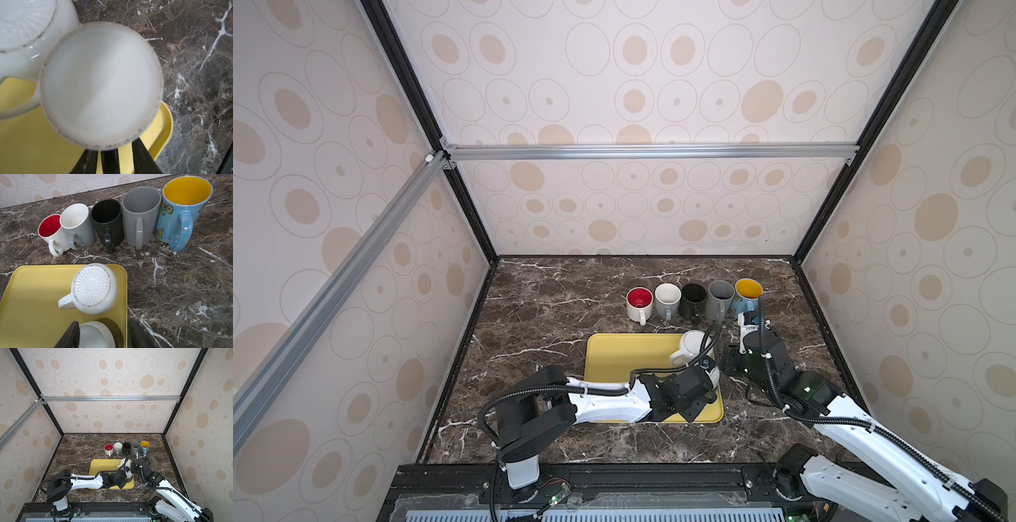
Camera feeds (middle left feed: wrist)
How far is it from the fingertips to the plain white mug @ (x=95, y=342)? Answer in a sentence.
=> The separation between the fingertips and the plain white mug @ (x=95, y=342) measures 75 millimeters.
